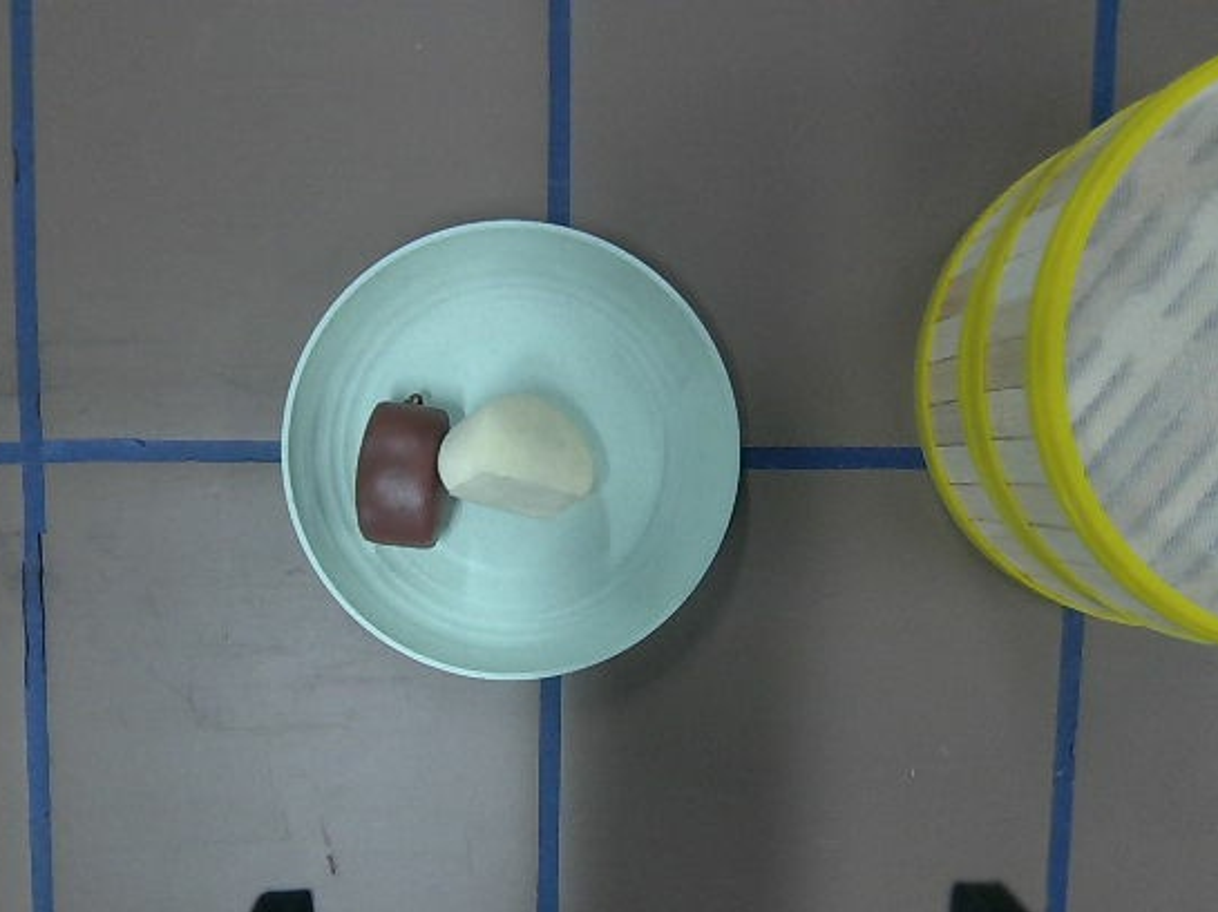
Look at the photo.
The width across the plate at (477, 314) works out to 20.0 centimetres.
